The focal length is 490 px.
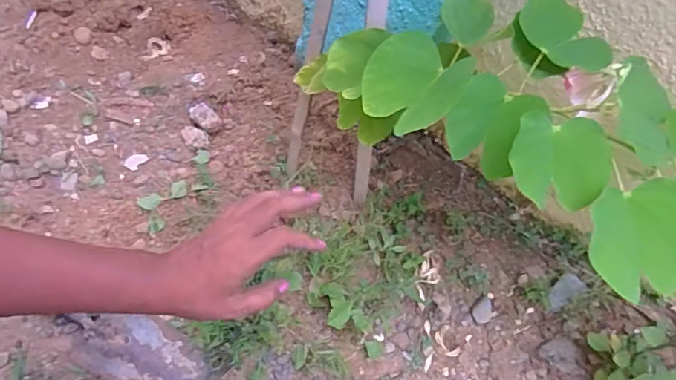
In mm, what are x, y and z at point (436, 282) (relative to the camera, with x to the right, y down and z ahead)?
(112, 105, 558)

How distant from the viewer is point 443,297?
55.7 centimetres

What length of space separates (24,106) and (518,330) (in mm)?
662

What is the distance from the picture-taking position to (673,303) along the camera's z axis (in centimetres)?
54.3

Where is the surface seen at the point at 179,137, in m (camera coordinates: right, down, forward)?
(-0.202, -0.067, 0.626)

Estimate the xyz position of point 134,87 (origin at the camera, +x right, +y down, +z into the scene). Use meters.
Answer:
(-0.271, -0.136, 0.653)

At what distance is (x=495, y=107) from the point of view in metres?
0.346

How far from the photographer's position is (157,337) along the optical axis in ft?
1.706

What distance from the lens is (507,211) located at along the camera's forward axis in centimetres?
59.5

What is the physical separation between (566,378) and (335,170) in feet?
1.116

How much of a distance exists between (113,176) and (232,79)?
0.647 feet

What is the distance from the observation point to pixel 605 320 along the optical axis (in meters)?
0.550

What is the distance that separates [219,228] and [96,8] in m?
0.472

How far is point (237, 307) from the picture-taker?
0.379 metres

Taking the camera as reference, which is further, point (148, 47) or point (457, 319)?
point (148, 47)

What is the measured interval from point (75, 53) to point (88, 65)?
0.98 inches

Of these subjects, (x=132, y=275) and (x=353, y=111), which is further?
(x=353, y=111)

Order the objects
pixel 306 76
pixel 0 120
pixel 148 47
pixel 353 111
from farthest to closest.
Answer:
pixel 148 47 > pixel 0 120 > pixel 306 76 > pixel 353 111

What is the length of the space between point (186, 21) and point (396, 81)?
46.0 cm

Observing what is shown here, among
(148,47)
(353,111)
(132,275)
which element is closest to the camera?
(132,275)

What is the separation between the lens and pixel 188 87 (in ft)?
2.160

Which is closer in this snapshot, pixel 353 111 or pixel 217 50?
pixel 353 111

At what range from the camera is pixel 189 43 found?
698mm
